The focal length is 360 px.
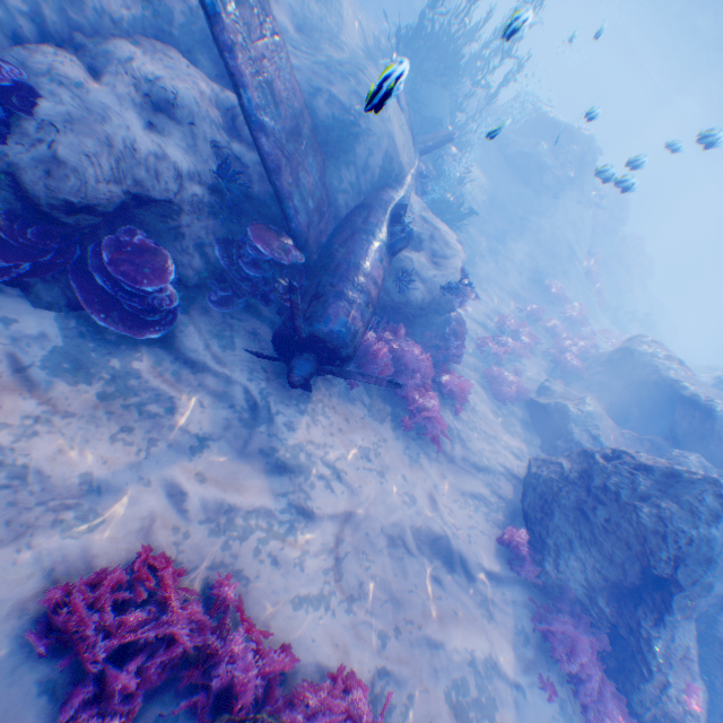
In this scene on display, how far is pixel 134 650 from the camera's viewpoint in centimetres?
338

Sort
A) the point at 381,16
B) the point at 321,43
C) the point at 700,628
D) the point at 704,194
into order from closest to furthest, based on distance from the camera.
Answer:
the point at 700,628
the point at 321,43
the point at 381,16
the point at 704,194

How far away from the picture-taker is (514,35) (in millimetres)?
5398

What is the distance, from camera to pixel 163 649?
3.41m

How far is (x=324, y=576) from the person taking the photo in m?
5.31

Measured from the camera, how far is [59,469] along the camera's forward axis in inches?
159

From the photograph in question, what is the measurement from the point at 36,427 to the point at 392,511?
5475 millimetres

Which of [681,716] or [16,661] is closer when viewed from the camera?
[16,661]

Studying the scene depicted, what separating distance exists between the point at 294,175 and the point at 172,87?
85.0 inches

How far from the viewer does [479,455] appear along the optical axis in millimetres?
9336

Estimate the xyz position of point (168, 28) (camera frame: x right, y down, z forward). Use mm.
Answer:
(-3345, -5777, 6277)

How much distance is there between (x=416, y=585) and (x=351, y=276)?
5.58 meters

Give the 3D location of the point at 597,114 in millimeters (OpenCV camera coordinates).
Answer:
(5834, -6113, 8953)

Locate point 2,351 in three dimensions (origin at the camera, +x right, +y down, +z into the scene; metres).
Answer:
(-4.16, -0.11, 4.20)

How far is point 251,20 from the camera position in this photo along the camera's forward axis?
540cm

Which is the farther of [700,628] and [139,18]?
[700,628]

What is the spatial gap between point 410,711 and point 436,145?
13.8 metres

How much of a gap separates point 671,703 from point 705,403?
299 inches

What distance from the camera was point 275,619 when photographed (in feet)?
15.0

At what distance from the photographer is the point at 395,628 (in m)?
5.48

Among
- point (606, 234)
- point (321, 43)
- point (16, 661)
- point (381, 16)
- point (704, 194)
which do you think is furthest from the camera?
point (704, 194)

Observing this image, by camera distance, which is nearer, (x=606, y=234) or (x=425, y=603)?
(x=425, y=603)

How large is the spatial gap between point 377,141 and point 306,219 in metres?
3.43
